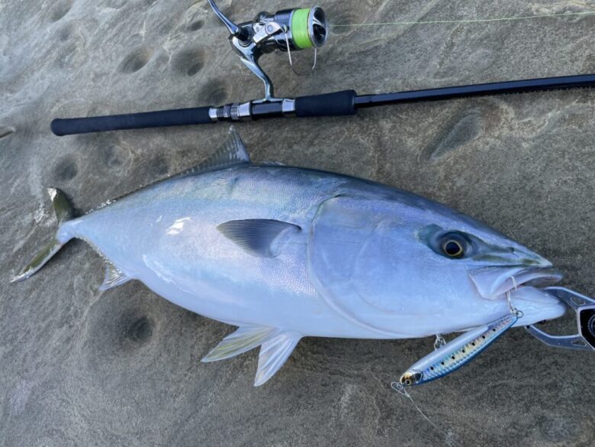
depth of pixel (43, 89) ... 131.5 cm
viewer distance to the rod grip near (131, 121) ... 106.7 cm
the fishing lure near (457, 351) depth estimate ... 59.8 cm
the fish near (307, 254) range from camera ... 67.5 cm
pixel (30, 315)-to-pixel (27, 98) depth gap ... 33.1 cm
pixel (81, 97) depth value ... 125.0 cm
